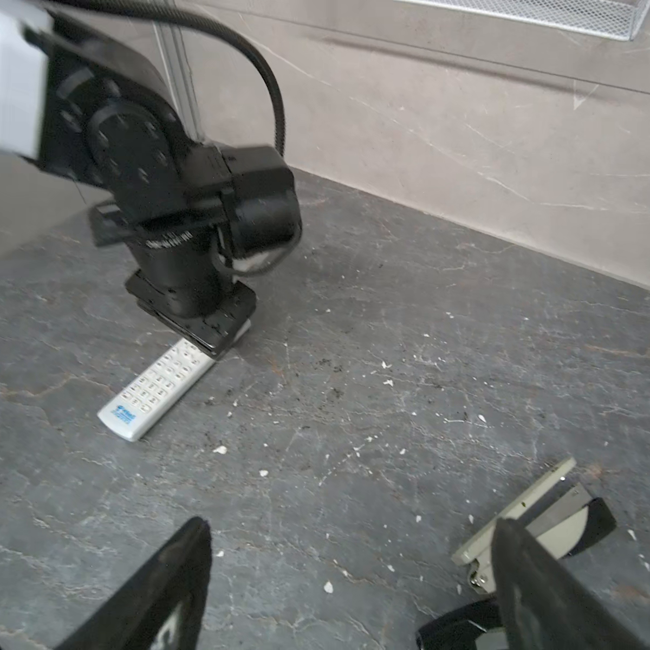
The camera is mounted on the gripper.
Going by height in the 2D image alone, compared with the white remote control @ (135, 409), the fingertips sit lower.
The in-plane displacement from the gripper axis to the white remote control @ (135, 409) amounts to 22 cm left and 16 cm down.
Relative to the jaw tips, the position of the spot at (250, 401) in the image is higher.
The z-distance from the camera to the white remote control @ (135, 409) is 38 cm.
